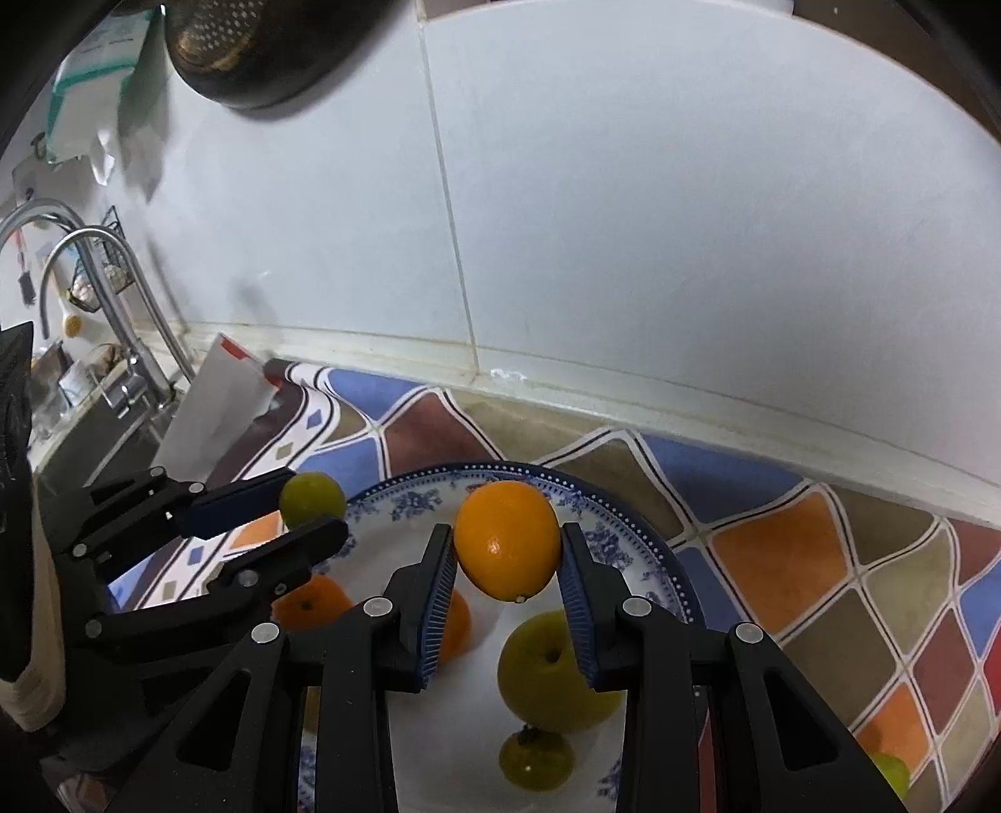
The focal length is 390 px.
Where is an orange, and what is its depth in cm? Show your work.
Position in the image: (505, 537)
Edges: (453, 541), (559, 541)
Size in pixels = 559 - 453 = 106 px
True size ≈ 3.1 cm
Distance = focal length * true size / size in pixels = 390 * 3.1 / 106 = 11.4 cm
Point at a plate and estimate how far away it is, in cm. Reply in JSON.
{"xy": [450, 729], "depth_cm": 12.8}
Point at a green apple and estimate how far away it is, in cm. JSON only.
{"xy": [540, 684], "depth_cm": 10.8}
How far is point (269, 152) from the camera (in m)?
0.166
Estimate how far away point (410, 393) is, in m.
0.228
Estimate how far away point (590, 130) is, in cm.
11.4
